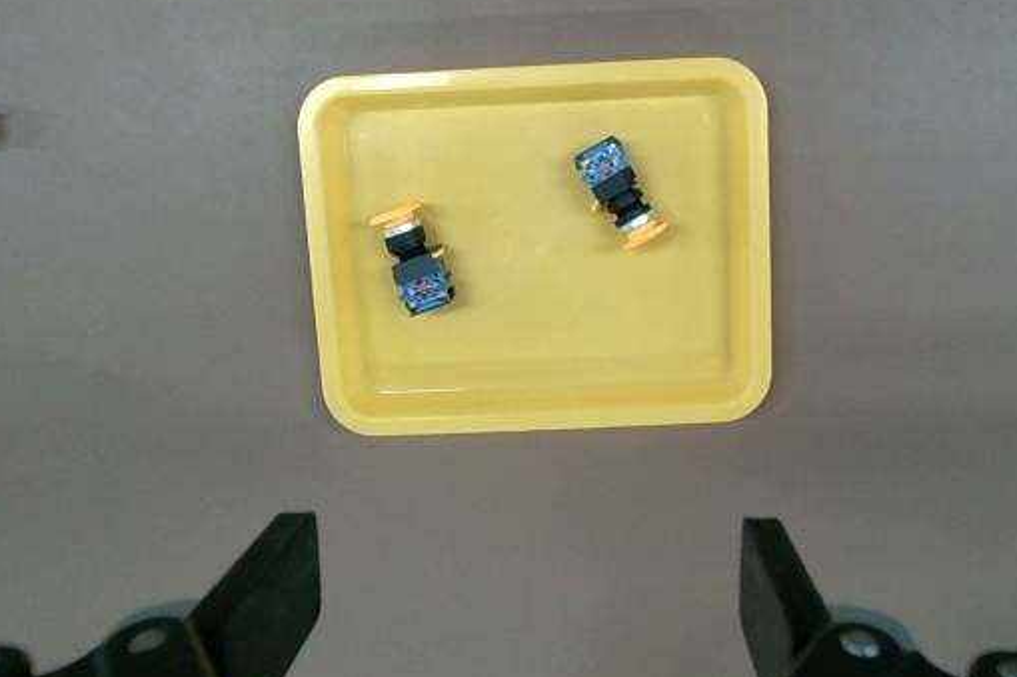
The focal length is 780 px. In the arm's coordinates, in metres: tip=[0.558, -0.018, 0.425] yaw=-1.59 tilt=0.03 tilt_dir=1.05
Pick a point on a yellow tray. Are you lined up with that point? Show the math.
Yellow tray: pixel (568, 328)
Going straight down, the gripper lands at: (584, 282)
Offset right in the picture ≈ -0.013 m
Offset up in the picture ≈ -0.036 m
Picture right, in the arm's axes = (cos(yaw), sin(yaw)) = (cos(-1.59), sin(-1.59)) = (-0.019, -1.000)
Picture up, in the arm's axes = (-sin(yaw), cos(yaw)) = (1.000, -0.019)
Move = offset right × picture right + offset up × picture up = -0.013 × (-0.019, -1.000) + (-0.036) × (1.000, -0.019) = (-0.036, 0.014) m
New position = tip + move = (0.558, -0.018) + (-0.036, 0.014) = (0.522, -0.004) m
Length of the move = √((-0.036)² + 0.014²) = 0.039 m
Lined up (within 0.02 m)? 0.039 ≥ 0.02, so no
